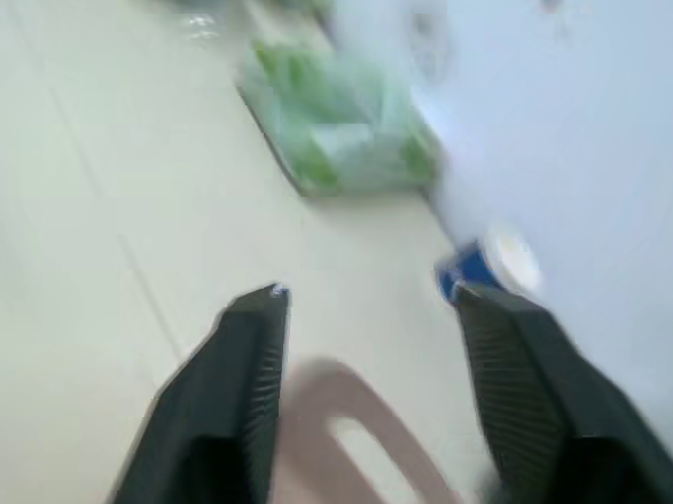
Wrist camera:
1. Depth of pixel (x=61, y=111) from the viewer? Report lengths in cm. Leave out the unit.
29.3
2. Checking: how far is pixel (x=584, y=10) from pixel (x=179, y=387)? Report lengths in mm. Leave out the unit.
549
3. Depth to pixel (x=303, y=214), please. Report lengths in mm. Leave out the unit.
413
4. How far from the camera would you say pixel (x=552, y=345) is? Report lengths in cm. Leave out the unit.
6.9
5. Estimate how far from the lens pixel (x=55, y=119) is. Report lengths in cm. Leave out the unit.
28.8
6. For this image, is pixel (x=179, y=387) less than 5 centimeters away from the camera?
no
